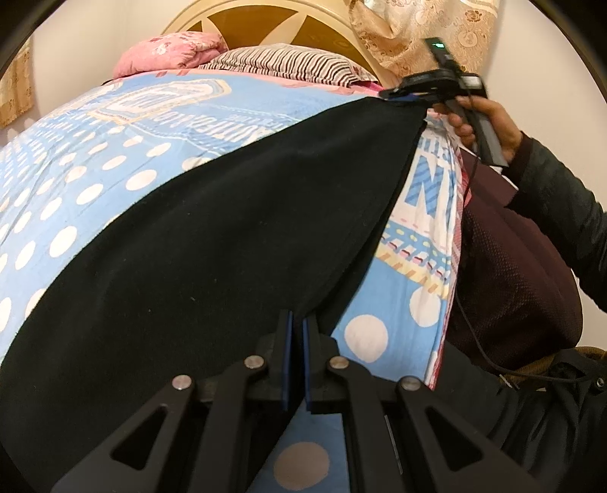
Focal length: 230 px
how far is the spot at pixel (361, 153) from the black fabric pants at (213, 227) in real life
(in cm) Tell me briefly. Straight line: 15.7 cm.
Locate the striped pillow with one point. (280, 61)
